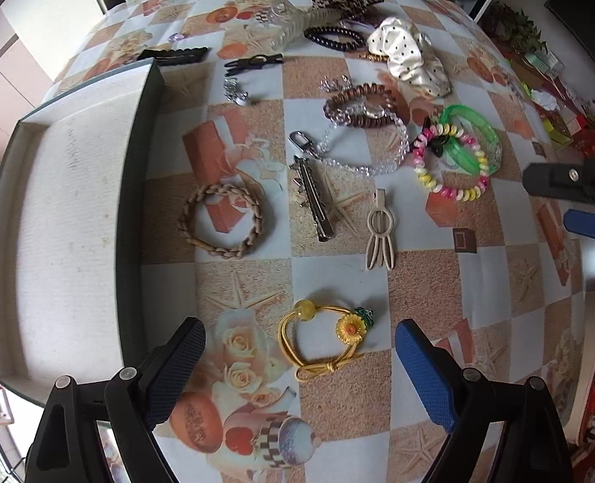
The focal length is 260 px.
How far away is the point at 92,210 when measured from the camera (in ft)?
0.516

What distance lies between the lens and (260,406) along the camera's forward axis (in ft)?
0.467

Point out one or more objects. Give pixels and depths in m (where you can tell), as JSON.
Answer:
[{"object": "brown coil tie", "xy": [365, 104]}, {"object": "yellow flower hair tie", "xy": [323, 342]}, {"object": "beige clip", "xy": [379, 236], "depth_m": 0.166}, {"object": "metal clip", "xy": [315, 200], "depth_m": 0.165}, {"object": "clear comb", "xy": [300, 23]}, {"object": "green bangle", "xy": [471, 138]}]

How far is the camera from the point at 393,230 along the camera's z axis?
17.3 cm

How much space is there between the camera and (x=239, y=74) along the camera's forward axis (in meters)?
0.196

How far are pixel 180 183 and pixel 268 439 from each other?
0.632ft

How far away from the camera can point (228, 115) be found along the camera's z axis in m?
0.185

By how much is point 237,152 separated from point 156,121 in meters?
0.087

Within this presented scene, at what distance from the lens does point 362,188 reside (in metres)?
0.177

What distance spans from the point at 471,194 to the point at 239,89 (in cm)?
21.4

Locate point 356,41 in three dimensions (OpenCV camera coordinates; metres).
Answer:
(0.062, -0.213, 0.207)

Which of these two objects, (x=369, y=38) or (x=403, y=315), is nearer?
(x=403, y=315)

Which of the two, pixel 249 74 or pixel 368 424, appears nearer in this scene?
pixel 368 424

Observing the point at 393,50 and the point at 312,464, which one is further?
the point at 393,50

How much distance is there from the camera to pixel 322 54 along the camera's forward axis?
0.684ft

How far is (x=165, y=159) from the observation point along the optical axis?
174 millimetres

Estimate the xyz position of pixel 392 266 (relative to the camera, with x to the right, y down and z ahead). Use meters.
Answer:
(0.064, 0.017, 0.165)

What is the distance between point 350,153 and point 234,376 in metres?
0.176
